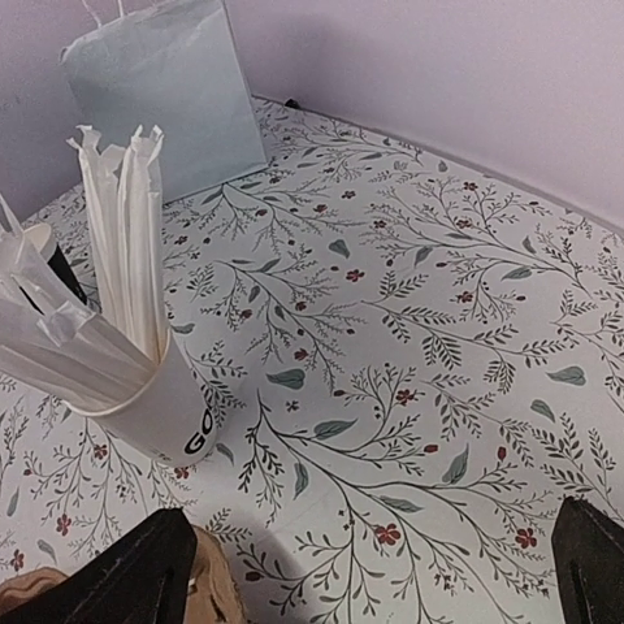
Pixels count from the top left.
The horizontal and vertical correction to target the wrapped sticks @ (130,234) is 4.9 inches to the left and 1.3 inches up.
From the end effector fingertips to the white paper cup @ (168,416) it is 8.1 inches.
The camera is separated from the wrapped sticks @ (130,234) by 8.3 inches.
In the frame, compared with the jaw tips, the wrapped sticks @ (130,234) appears higher.
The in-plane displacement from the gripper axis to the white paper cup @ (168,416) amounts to 4.9 inches to the left and 3.3 inches down.
